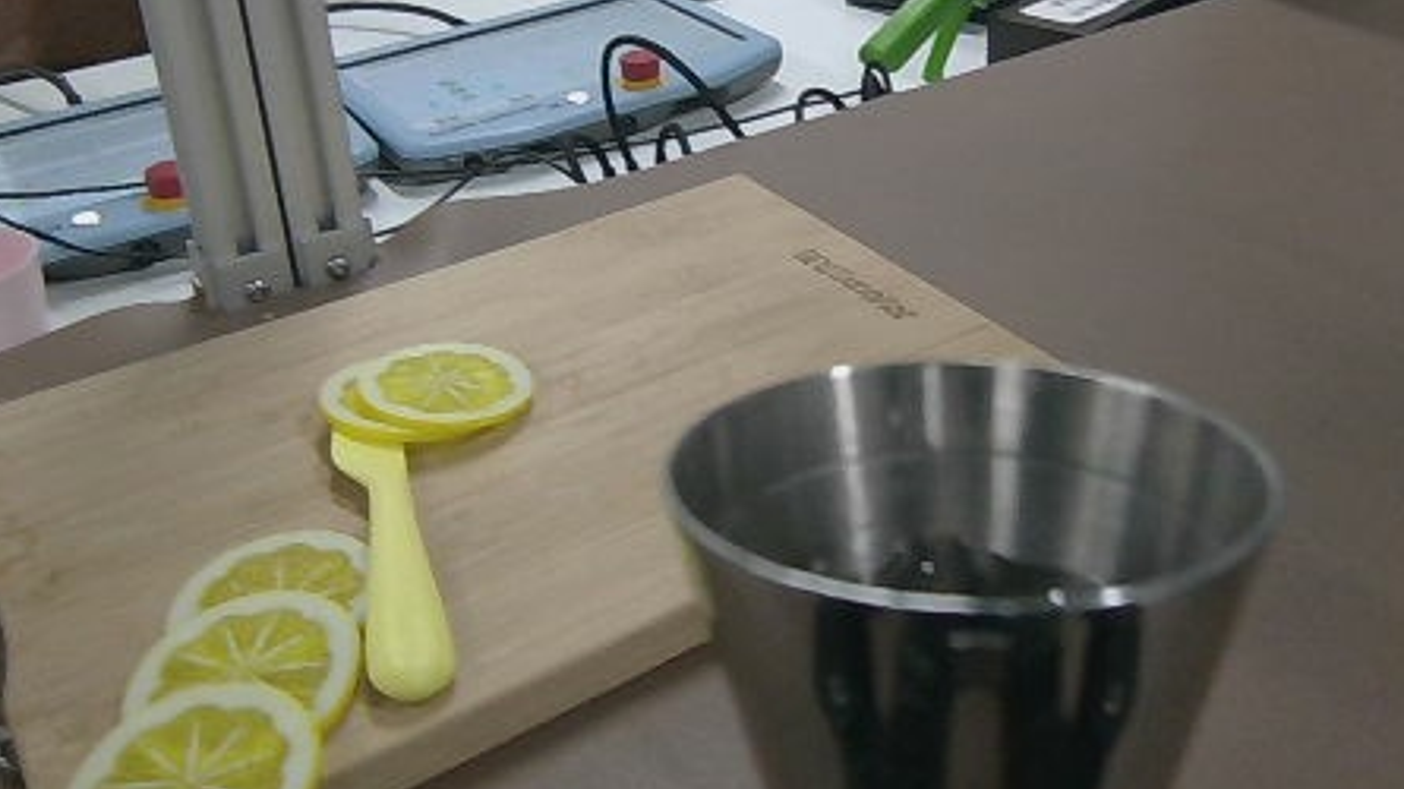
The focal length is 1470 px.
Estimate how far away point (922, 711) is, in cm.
9.7
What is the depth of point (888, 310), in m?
0.551
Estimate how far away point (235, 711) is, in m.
0.361
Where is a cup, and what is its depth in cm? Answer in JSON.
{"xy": [970, 569], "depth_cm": 12.1}
